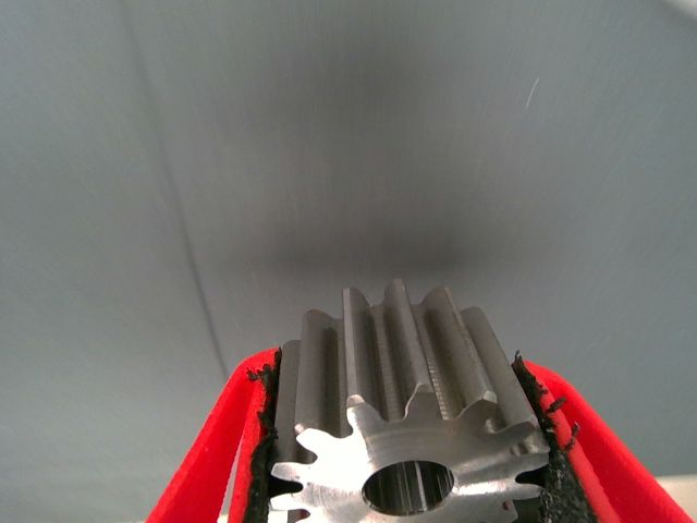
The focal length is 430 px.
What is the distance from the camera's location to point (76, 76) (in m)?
0.14

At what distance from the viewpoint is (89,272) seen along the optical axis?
17.2cm

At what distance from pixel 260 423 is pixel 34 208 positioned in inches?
5.63

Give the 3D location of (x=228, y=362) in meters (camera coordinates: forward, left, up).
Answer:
(0.201, 0.060, -0.045)

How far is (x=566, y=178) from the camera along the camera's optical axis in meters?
0.17

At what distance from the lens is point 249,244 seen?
0.17 m

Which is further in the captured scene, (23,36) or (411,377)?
(23,36)

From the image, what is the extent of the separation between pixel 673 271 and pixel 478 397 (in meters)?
0.18

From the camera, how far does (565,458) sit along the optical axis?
6.9 cm

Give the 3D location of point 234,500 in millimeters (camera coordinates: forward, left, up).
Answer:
(62, 18, -34)

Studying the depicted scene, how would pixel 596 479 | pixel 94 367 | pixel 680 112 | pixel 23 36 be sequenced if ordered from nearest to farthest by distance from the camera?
pixel 596 479
pixel 23 36
pixel 680 112
pixel 94 367

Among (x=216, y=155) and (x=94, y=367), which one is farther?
(x=94, y=367)

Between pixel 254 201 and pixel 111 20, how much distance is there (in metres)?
0.07

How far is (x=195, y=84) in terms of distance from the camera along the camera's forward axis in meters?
0.14

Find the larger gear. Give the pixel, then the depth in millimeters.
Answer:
(398, 371), 73 millimeters

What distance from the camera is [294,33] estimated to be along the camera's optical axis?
0.14 m

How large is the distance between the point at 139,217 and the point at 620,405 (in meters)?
0.26

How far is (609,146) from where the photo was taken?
0.527ft
